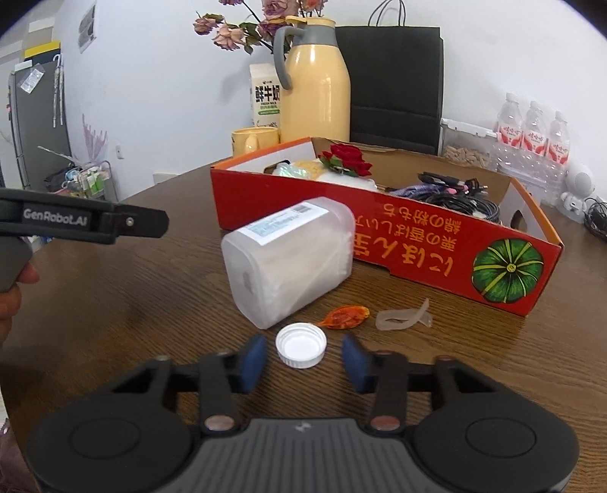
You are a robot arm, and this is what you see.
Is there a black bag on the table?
Yes, a black paper bag stands behind the red box.
Need depth of the frosted plastic jar @ 288,261 from the camera. [millimetres]
About 167 millimetres
Let me know the depth of the red cardboard box @ 436,250. [millimetres]
About 200 millimetres
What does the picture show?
A black gripper faces a wooden table holding a white cap, a translucent container, a red cardboard box and other items.
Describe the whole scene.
A dark wooden table holds a red box of cables and other odds and ends, with a translucent container, a white cap and a small orange item in front of it. Behind the box are a yellow jug, a black bag, flowers and water bottles against a pale wall. A black gripper is in the foreground, and a hand holds another black device at the left.
Compute the depth of the orange wrapper @ 347,316 in camera coordinates. [millimetres]
About 183 millimetres
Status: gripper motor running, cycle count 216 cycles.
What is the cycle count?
216 cycles
